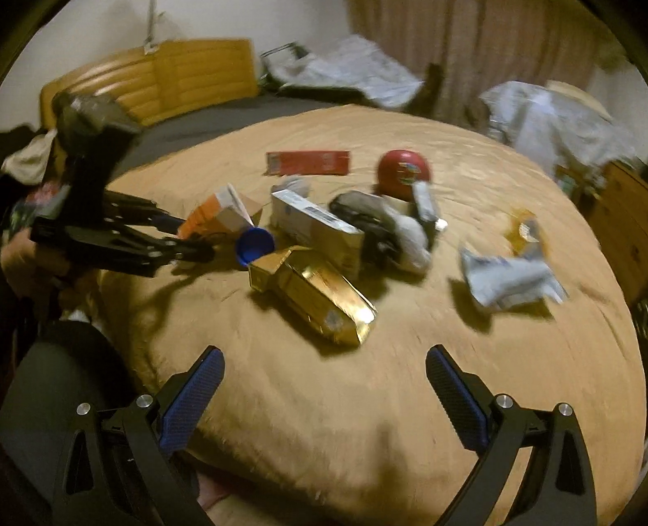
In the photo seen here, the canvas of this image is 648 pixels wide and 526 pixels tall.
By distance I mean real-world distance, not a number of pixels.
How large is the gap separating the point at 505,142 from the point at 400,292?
1979mm

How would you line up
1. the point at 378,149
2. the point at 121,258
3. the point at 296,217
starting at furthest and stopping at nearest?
1. the point at 378,149
2. the point at 296,217
3. the point at 121,258

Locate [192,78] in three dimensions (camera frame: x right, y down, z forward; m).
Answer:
(-0.811, -1.160, 1.095)

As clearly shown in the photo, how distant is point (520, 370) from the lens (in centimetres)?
13.2

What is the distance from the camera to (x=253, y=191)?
31.7 centimetres

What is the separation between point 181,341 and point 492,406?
0.191 m

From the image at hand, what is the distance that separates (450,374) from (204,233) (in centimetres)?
20.6

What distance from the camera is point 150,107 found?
3.156ft

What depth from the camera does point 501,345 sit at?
0.491 feet

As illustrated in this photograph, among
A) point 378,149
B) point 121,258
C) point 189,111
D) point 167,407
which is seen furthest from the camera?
point 189,111

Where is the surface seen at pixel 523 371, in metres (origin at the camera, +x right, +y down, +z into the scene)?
(0.149, 0.078, 0.131)

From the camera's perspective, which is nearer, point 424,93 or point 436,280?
point 436,280

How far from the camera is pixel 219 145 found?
0.534 metres

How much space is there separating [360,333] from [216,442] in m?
0.119

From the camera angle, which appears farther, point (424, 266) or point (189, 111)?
point (189, 111)

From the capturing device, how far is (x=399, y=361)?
15.0 centimetres

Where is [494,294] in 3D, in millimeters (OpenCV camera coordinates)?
(132, 23, 162)

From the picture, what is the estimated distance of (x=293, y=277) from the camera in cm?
16.6

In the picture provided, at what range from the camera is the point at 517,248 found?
0.237 meters

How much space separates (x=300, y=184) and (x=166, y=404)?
0.247 metres

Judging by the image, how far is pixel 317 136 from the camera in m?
0.565

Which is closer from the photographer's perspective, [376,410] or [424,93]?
[376,410]

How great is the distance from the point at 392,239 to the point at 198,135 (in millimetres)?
756
